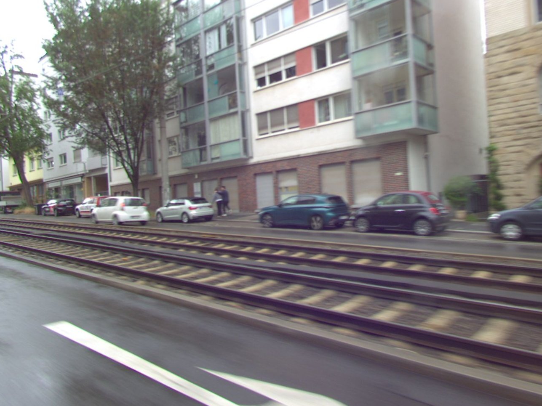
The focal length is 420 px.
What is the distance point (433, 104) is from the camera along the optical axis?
19.6m

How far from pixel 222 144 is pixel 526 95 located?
16.9m

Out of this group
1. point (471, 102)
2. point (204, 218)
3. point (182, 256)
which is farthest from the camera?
point (471, 102)

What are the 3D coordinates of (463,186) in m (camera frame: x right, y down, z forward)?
(8.07, -0.69, 17.38)

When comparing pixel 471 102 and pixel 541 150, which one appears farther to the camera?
pixel 471 102

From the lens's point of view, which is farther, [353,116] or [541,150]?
[353,116]

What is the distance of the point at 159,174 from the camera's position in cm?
3310

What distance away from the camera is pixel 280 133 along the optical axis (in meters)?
24.4

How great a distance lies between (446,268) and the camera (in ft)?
28.7

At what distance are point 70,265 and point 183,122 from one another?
20.5 meters

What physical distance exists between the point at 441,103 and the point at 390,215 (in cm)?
1111

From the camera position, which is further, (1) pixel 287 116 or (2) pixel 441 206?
(1) pixel 287 116

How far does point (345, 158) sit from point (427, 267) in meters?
12.8

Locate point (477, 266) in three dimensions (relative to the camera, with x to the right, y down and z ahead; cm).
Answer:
(409, 122, 824)

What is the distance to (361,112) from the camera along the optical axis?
19614mm

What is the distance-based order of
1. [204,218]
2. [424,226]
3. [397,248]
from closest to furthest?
[397,248], [424,226], [204,218]

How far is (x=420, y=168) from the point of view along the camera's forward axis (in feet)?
66.1

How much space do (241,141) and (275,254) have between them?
14959 millimetres

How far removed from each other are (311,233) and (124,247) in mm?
7175

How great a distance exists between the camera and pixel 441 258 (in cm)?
928

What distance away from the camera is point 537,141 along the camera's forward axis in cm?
1531

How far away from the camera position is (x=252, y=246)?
496 inches

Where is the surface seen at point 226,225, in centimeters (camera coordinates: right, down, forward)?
(-234, 114, 2226)
